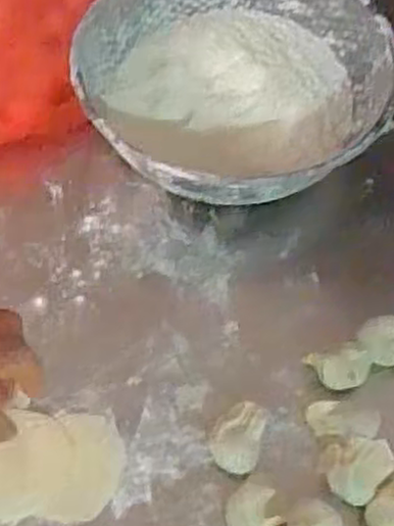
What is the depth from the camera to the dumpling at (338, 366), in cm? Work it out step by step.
Edge pixels: (304, 363), (372, 363)
Real size parallel to the image plane ≈ 4.3 cm
Size in pixels = 372 - 304 = 68 px
Focal length ≈ 770 px
Distance from the camera = focal length * real size / size in pixels = 770 * 4.3 / 68 = 48.7 cm
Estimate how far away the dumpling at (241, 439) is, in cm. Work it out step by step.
Edge pixels: (240, 402), (240, 477)
Real size parallel to the image plane ≈ 4.6 cm
Size in pixels = 477 - 402 = 75 px
Distance from the camera = focal length * real size / size in pixels = 770 * 4.6 / 75 = 47.2 cm
